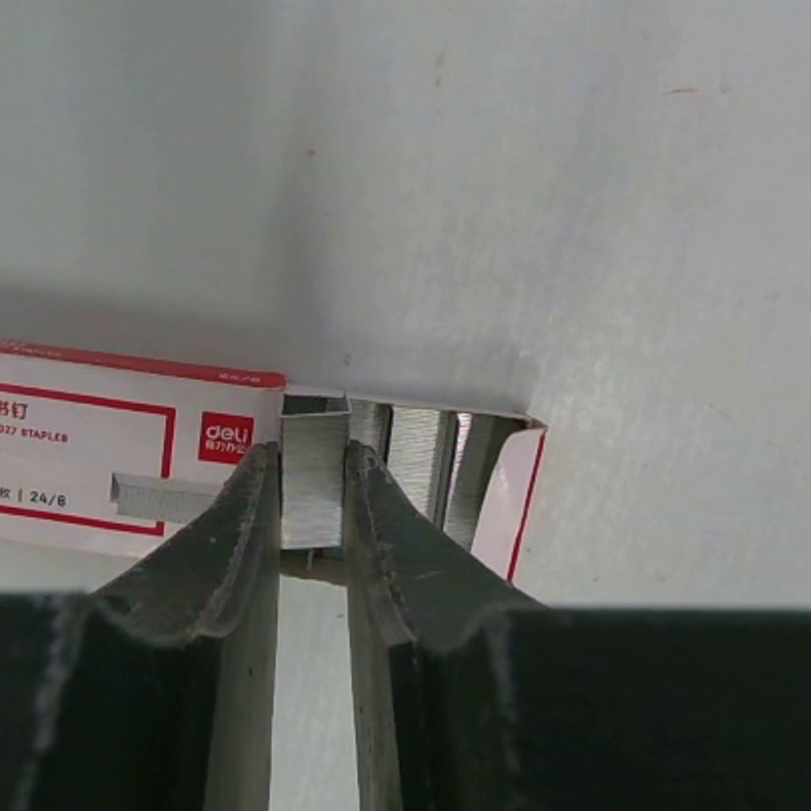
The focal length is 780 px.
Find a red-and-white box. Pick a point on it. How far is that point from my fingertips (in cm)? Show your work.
Where the fingertips would meet: at (314, 466), depth ≈ 14.9 cm
Red-and-white box: at (46, 426), depth ≈ 15.2 cm
Ahead = object depth - fingertip depth = 15.2 - 14.9 = 0.3 cm
Right of the fingertips ≈ -5.2 cm
Down from the fingertips ≈ -0.7 cm
Straight-line distance = √(ahead² + right² + down²) = √(0.3² + (-5.2)² + (-0.7)²) = 5.3 cm
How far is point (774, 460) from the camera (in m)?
0.161
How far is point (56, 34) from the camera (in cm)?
14.7
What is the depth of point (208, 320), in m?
0.158
